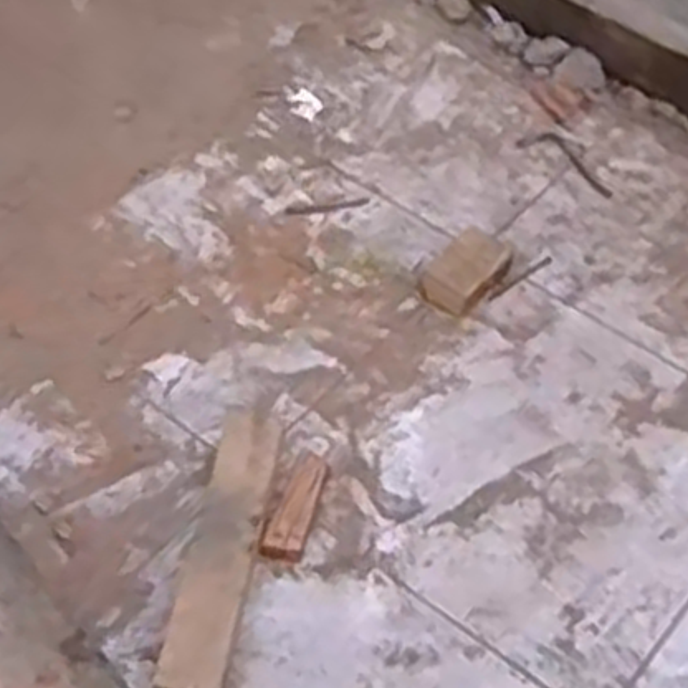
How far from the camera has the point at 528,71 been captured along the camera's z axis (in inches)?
64.95

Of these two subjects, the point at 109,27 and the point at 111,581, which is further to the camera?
the point at 109,27

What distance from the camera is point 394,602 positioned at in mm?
1108

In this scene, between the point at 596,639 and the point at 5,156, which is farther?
the point at 5,156

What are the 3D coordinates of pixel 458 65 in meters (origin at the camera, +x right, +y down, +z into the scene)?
(0.149, -0.364, 1.652)

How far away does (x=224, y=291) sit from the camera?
136.0 centimetres

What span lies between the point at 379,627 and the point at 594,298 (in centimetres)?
48.9

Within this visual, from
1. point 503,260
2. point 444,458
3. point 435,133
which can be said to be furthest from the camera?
point 435,133

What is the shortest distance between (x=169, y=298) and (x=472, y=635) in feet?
1.670

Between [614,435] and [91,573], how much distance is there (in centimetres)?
53.6

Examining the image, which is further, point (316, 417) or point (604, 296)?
point (604, 296)

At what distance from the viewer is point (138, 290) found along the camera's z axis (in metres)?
1.354

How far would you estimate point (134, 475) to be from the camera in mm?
1181

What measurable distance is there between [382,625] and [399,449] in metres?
0.202

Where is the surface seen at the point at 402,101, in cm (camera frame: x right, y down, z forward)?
(7.3, -30.6, 158.9)

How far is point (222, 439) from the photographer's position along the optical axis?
1200 mm

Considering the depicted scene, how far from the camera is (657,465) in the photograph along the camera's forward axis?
1.231 meters

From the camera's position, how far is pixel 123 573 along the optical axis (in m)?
1.109

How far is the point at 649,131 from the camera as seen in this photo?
5.197 feet

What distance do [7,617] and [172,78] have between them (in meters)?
0.832

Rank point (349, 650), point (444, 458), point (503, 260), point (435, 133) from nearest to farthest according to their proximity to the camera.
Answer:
point (349, 650)
point (444, 458)
point (503, 260)
point (435, 133)

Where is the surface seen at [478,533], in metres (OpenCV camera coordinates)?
(0.128, 0.180, 1.164)

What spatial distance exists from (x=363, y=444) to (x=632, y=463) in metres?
0.267
